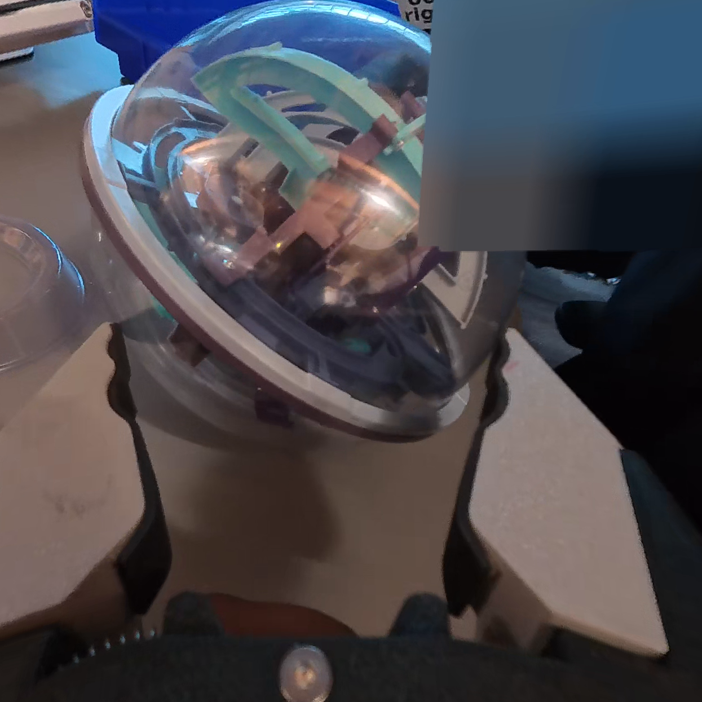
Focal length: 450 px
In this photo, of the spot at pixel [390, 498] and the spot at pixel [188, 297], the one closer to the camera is the spot at pixel [188, 297].
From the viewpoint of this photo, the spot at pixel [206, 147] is 12 cm away.
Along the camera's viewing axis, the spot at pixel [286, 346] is 11 cm out.
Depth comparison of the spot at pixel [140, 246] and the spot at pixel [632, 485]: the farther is the spot at pixel [140, 246].
